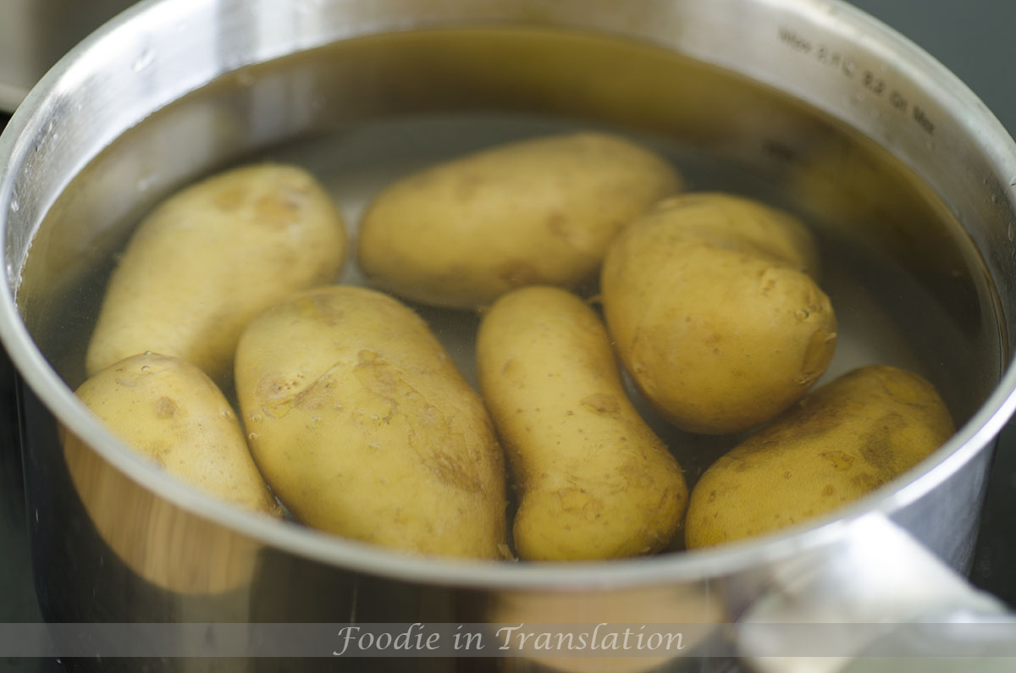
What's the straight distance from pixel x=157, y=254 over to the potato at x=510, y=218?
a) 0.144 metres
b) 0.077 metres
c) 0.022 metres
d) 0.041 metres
b
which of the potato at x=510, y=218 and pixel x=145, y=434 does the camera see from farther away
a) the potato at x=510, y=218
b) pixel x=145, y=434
a
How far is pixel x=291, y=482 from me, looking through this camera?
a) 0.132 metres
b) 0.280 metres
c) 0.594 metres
b
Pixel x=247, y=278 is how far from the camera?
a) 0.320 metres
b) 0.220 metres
a
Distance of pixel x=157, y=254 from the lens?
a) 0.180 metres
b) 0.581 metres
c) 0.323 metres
c
